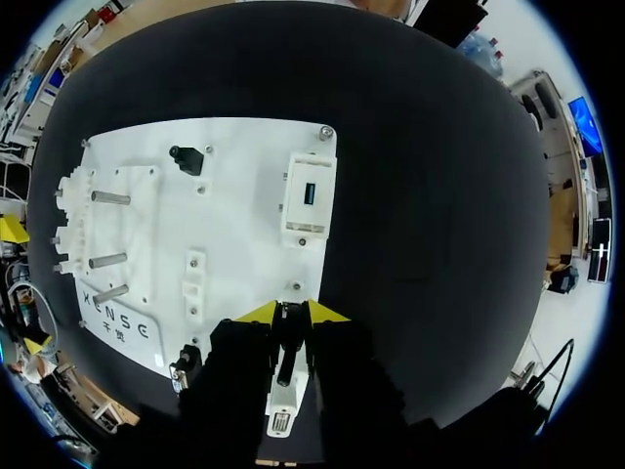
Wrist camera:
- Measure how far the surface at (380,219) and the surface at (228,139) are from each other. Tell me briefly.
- Around 13.0 centimetres, point to point.
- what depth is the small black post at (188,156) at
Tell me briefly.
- Estimated at 10.4 centimetres.
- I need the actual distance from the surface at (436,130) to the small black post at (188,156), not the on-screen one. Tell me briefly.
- About 20.1 centimetres, straight-line.
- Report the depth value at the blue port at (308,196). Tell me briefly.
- About 11.8 centimetres.
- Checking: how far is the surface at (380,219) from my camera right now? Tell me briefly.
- Maybe 15.0 centimetres.
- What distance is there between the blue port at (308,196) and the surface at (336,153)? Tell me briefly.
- They're about 5.2 centimetres apart.
